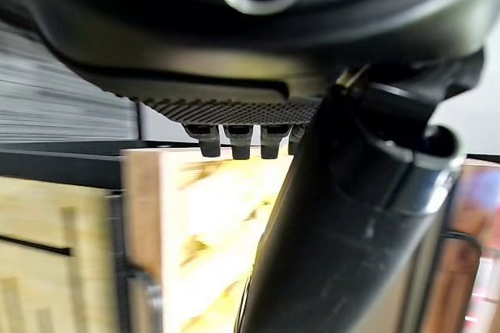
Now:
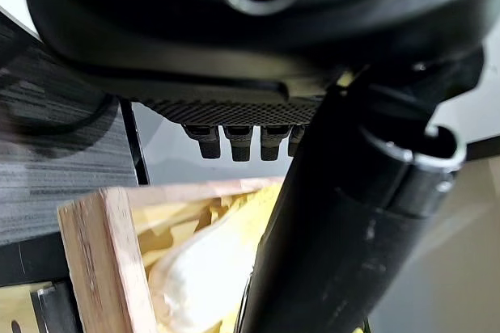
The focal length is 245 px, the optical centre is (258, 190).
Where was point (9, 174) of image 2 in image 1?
[6, 70]
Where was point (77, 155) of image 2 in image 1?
hidden
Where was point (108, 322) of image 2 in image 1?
[148, 221]
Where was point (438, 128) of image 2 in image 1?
on the gripper
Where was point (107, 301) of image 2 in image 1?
[149, 211]
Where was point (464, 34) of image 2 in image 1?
on the gripper
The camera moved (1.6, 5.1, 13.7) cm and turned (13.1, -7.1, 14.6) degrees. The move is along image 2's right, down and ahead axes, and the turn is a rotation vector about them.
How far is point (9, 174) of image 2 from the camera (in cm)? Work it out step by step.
In image 1: (6, 70)
Lens distortion: too large to triangulate
Estimated depth ≈ 64.7 cm
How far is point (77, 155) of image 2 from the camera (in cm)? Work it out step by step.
In image 1: hidden, so can't triangulate
Estimated depth ≈ 82.0 cm
